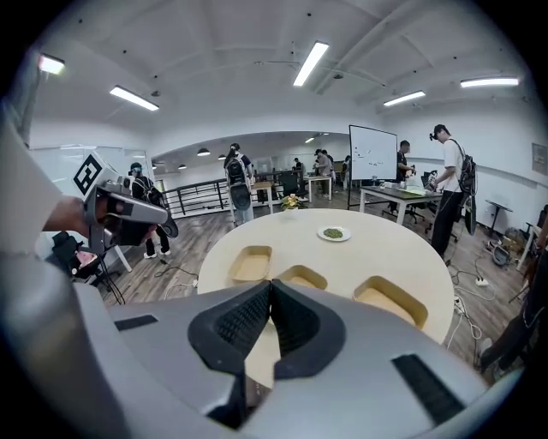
Estimate the camera's range to the probable whiteboard at (373,158). In m, please.
roughly 1.85 metres
What distance is the spot at (271,221) from the camera at in m?
roughly 0.83 metres
Compare the depth of the spot at (358,237) and the spot at (189,147); which is closer to the camera?
the spot at (358,237)
Distance from camera: which is greater, the spot at (348,205) or the spot at (280,252)?
the spot at (348,205)
Estimate how far from the lens the spot at (306,136) is. In m, please.
roughly 4.29 metres
What is the distance between the camera and the spot at (241,213) in m?
roughly 2.46 metres
Distance between the spot at (358,237) and the probable whiteboard at (373,158) please
In m, please.
roughly 2.26 metres
